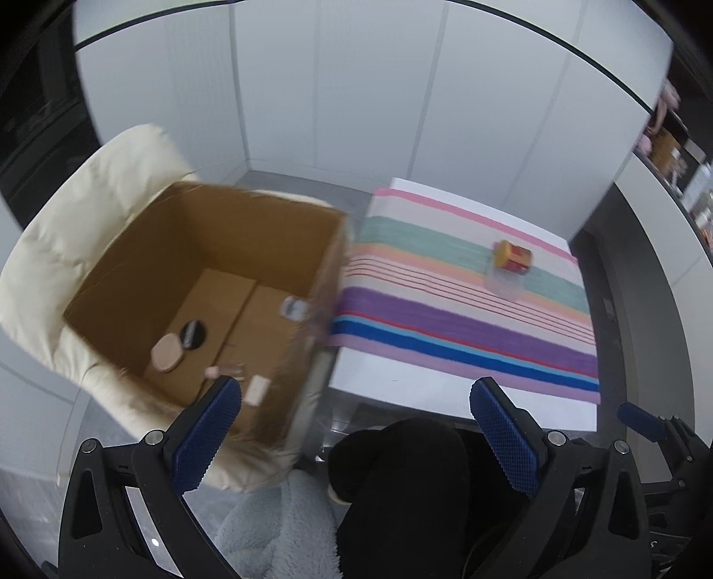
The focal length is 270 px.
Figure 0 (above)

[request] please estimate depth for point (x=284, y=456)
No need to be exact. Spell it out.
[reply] thirty-six centimetres
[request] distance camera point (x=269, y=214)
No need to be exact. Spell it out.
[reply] thirty-five centimetres
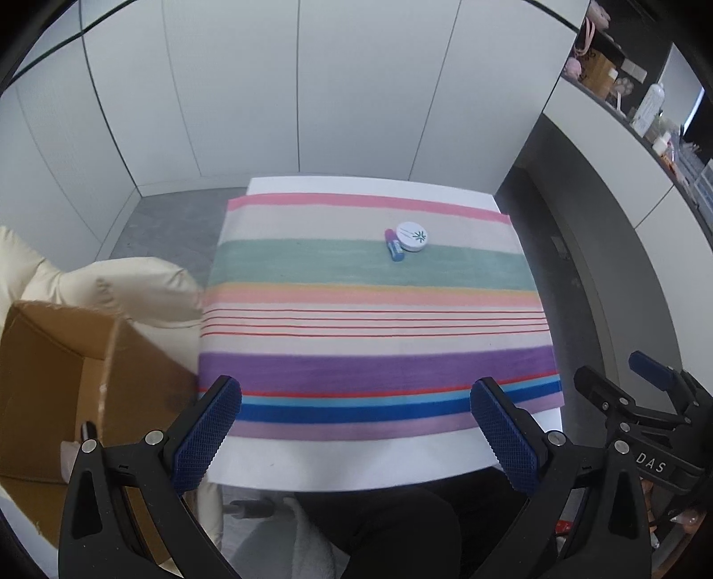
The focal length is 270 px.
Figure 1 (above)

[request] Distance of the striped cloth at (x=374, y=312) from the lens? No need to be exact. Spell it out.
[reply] thirty-nine centimetres
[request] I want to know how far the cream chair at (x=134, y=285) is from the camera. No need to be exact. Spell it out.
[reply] thirty-one centimetres
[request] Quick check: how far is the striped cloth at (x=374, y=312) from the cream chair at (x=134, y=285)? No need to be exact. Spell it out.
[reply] thirty-seven centimetres
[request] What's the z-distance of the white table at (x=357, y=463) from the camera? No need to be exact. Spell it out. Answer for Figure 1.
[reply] thirty centimetres
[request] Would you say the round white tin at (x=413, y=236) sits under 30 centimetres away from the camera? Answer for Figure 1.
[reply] no
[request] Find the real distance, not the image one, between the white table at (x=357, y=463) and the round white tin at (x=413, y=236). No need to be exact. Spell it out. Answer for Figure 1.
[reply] thirty-five centimetres
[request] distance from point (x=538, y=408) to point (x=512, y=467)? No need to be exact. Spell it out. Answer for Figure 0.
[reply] forty-two centimetres
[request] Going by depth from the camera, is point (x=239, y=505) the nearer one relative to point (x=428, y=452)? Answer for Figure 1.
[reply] no
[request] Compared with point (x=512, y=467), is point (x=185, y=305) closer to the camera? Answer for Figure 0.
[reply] no
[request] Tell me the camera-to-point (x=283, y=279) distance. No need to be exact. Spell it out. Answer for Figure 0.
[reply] forty-six centimetres
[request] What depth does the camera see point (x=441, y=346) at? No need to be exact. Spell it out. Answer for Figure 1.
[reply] thirty-eight centimetres
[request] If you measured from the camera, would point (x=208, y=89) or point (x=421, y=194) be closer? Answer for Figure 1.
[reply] point (x=421, y=194)
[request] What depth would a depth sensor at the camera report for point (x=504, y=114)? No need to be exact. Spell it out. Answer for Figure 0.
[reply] seventy-five centimetres
